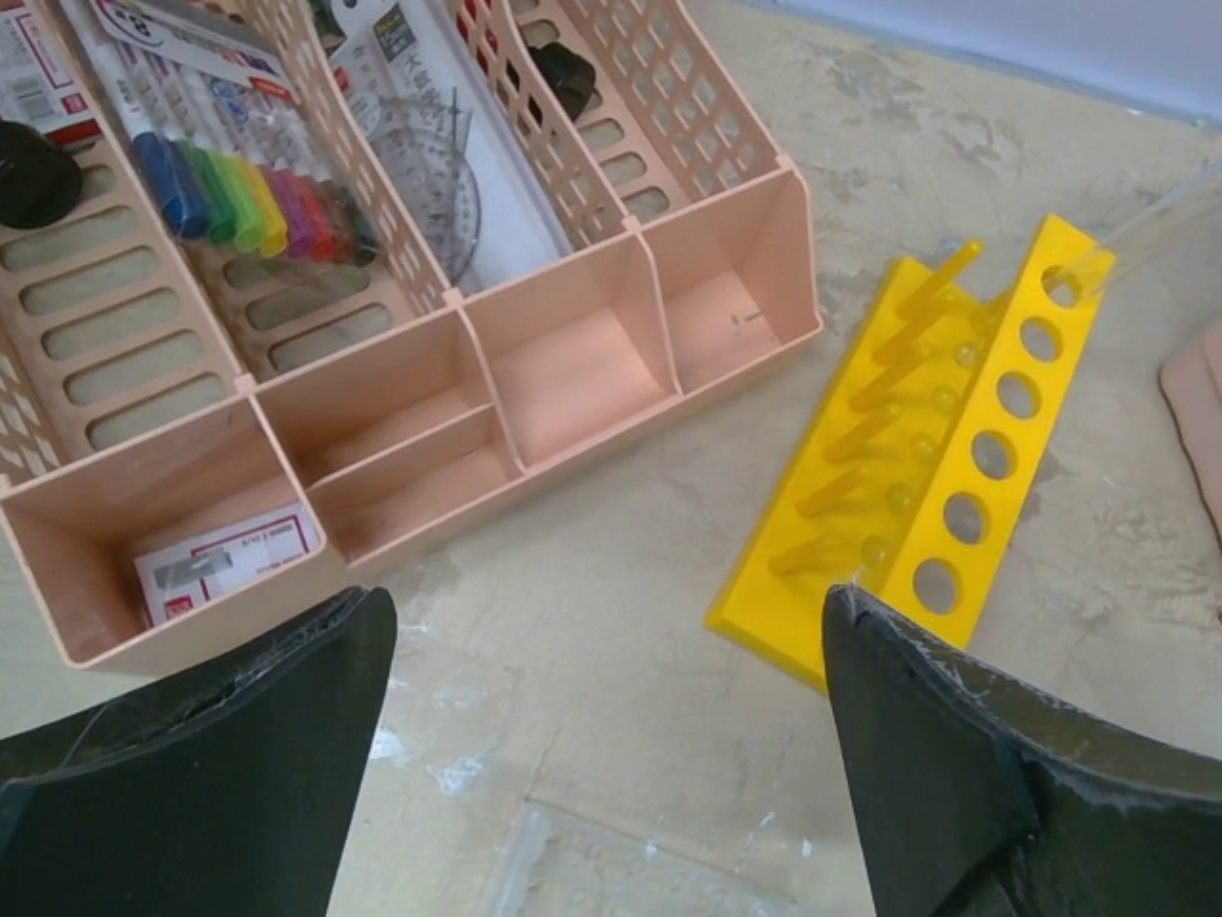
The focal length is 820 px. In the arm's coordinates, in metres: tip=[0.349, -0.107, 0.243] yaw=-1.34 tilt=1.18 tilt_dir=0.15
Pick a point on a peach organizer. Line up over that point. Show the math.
Peach organizer: at (182, 392)
Going straight down, the gripper lands at: (522, 694)
Error right in the picture ≈ -0.158 m
Error up in the picture ≈ 0.127 m
Picture right, in the arm's axes = (cos(yaw), sin(yaw)) = (cos(-1.34), sin(-1.34)) = (0.229, -0.973)
Picture up, in the arm's axes = (-sin(yaw), cos(yaw)) = (0.973, 0.229)
Move = error right × picture right + error up × picture up = -0.158 × (0.229, -0.973) + 0.127 × (0.973, 0.229) = (0.087, 0.183) m
Target = tip + move = (0.349, -0.107) + (0.087, 0.183) = (0.436, 0.076) m
Distance to move = √(0.087² + 0.183²) = 0.203 m
Already lined up (within 0.02 m)? 0.203 ≥ 0.02, so no
